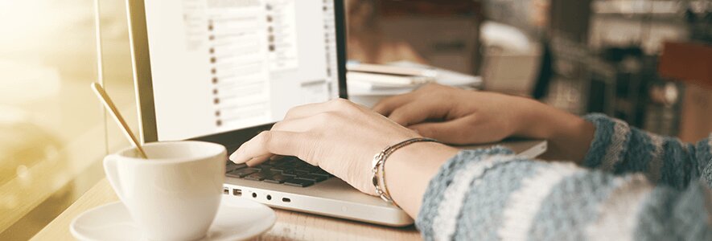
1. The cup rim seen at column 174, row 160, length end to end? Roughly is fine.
9 cm
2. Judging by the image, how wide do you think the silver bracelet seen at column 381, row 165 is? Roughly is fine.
6 cm
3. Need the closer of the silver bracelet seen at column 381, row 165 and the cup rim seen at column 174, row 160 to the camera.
The cup rim
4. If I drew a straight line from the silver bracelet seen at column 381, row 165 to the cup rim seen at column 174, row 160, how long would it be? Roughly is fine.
20 cm
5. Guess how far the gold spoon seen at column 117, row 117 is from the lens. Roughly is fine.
78 cm
